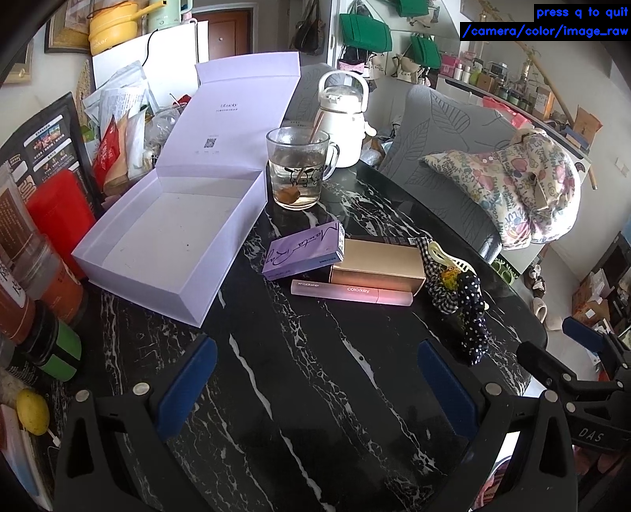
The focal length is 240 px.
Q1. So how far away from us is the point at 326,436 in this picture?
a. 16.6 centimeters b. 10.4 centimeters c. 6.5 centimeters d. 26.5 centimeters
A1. a. 16.6 centimeters

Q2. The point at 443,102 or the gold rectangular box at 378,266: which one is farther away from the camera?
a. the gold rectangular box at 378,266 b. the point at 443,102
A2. b. the point at 443,102

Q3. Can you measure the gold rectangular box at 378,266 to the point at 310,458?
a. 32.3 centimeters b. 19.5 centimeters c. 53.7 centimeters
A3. b. 19.5 centimeters

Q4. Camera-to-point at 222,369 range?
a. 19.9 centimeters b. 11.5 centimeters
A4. a. 19.9 centimeters

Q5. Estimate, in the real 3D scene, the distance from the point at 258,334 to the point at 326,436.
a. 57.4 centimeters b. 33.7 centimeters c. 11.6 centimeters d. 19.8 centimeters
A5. c. 11.6 centimeters

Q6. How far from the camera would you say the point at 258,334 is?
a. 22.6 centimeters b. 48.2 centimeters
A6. a. 22.6 centimeters

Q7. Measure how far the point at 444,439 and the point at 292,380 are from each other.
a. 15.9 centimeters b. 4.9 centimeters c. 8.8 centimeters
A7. a. 15.9 centimeters

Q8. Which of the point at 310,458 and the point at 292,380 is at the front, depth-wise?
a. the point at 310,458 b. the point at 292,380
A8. a. the point at 310,458

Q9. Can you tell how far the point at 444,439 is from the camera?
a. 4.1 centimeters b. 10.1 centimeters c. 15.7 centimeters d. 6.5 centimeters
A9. c. 15.7 centimeters

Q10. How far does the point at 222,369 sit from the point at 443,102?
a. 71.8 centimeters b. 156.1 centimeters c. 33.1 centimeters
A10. a. 71.8 centimeters

